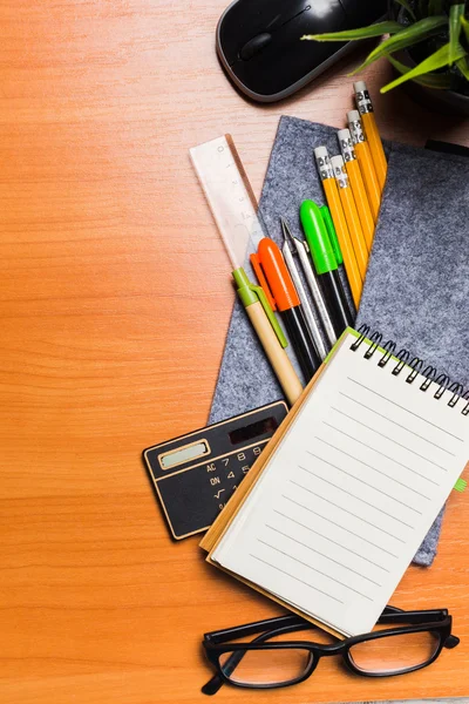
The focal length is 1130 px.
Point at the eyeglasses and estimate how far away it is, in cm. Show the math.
Location: (305, 656)
Edges: (209, 658), (455, 637)
Span in pixels = √((455 − 209)² + (658 − 637)²) = 247 px
True span ≈ 14.0 cm
Distance = focal length × true span ÷ span in pixels = 1130 × 14.0 ÷ 247 = 64.0 cm
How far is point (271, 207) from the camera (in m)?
0.642
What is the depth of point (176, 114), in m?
0.640
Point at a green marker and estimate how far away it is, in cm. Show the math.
Location: (325, 265)
Edges: (306, 201), (341, 333)
Span in pixels = √((341 − 306)² + (333 − 201)²) = 137 px
True span ≈ 7.7 cm
Distance = focal length × true span ÷ span in pixels = 1130 × 7.7 ÷ 137 = 63.5 cm
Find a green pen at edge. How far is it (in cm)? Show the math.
Location: (269, 333)
Edges: (239, 268), (297, 398)
Span in pixels = √((297 − 239)² + (398 − 268)²) = 142 px
True span ≈ 8.0 cm
Distance = focal length × true span ÷ span in pixels = 1130 × 8.0 ÷ 142 = 63.7 cm
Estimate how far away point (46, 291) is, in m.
0.638
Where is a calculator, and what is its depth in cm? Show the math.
Location: (208, 467)
Edges: (162, 508), (284, 401)
Span in pixels = √((284 − 162)² + (508 − 401)²) = 162 px
True span ≈ 9.1 cm
Distance = focal length × true span ÷ span in pixels = 1130 × 9.1 ÷ 162 = 63.5 cm
